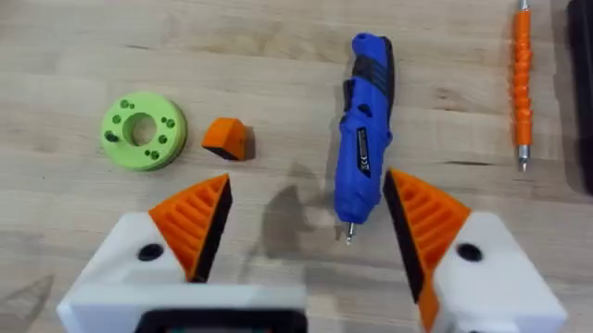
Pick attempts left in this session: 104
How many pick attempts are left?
There are 104 pick attempts left.
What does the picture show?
A gripper with orange fingers is over a wooden surface holding a blue electric screwdriver, a green ring-shaped part, a small orange block and an orange shaft with a metal tip.
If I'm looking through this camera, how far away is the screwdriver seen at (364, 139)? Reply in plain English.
It's about 0.341m away.
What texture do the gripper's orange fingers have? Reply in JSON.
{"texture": "ridged"}
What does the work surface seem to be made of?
Light-coloured wood
